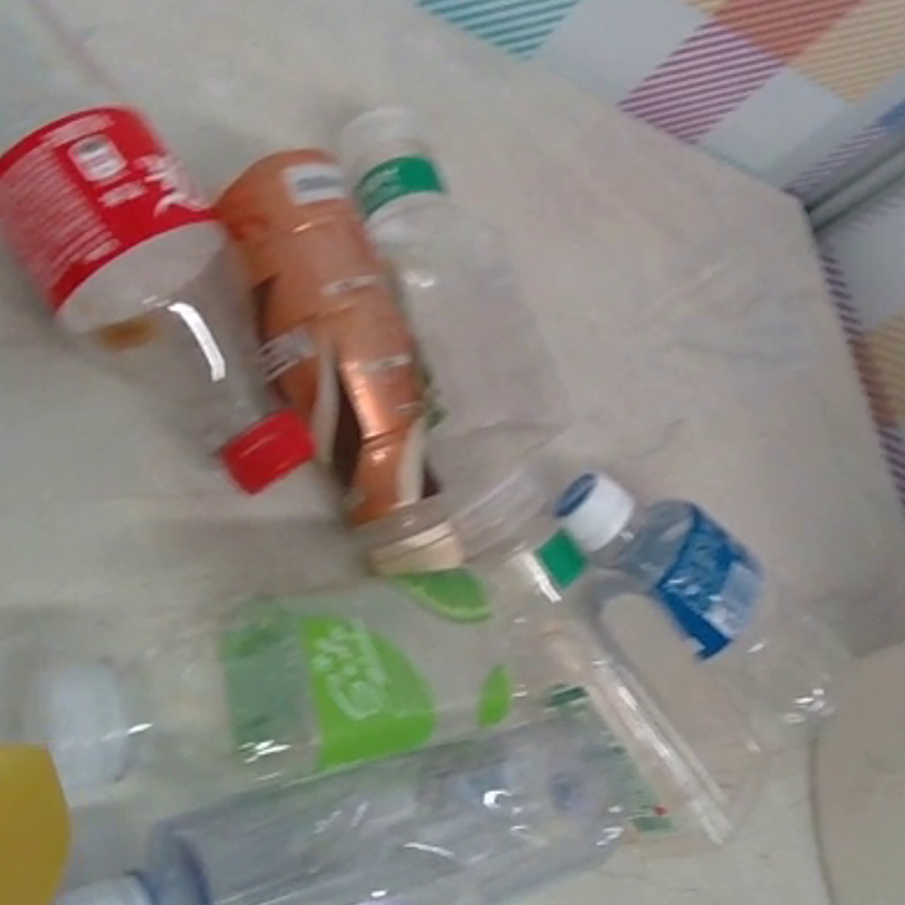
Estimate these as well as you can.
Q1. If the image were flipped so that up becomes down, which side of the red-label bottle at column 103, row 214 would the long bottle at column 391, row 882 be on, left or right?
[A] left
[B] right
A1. B

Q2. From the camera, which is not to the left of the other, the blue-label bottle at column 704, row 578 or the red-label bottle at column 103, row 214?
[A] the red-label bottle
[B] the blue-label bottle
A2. B

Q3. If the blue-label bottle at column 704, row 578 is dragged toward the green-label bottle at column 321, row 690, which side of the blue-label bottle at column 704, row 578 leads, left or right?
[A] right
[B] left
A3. B

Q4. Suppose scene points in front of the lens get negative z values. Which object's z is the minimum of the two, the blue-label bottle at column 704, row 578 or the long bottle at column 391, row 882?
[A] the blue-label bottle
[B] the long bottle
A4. A

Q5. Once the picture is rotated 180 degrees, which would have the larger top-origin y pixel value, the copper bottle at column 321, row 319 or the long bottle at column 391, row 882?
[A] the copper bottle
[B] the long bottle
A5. A

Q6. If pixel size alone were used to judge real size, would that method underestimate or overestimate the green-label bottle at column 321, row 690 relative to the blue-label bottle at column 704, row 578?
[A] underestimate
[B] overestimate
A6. B

